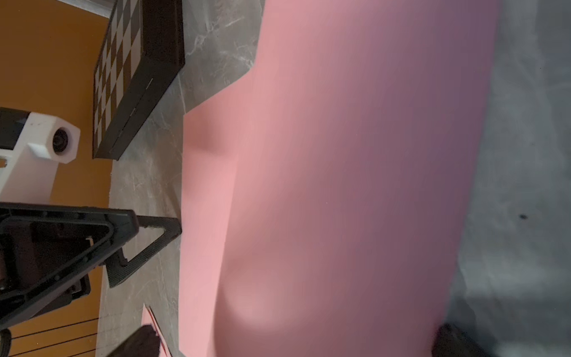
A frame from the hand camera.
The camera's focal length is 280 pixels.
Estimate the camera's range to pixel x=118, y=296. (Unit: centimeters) approximately 47.8 centimeters
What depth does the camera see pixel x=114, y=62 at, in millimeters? approximately 384 millimeters
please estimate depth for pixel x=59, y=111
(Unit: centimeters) approximately 54.6 centimeters
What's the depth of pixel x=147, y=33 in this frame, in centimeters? approximately 28.1 centimeters
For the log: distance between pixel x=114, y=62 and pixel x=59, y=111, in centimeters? approximately 25.6 centimeters
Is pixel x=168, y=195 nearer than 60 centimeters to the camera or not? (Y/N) Y
